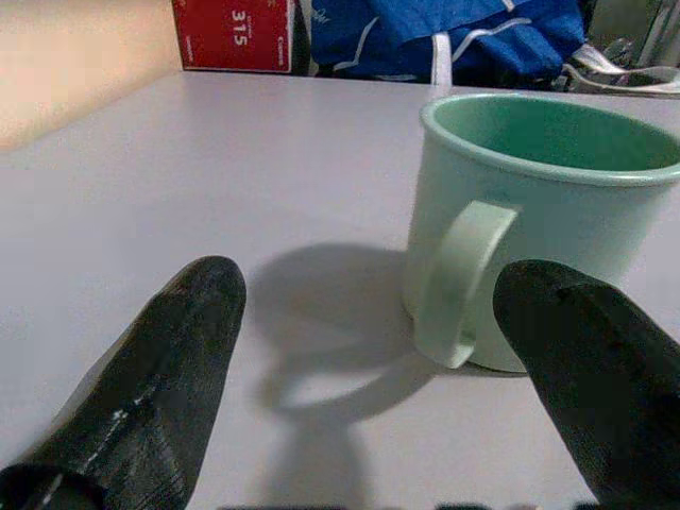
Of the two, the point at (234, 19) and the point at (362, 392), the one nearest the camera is the point at (362, 392).
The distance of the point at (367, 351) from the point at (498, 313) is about 2.6 in.
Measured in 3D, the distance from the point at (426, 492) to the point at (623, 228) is 3.6 in.
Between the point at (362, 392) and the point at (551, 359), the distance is 3.2 in.
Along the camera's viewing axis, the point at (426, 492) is 4.7 in out.
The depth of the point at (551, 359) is 3.2 in.
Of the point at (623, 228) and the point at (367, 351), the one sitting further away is the point at (367, 351).
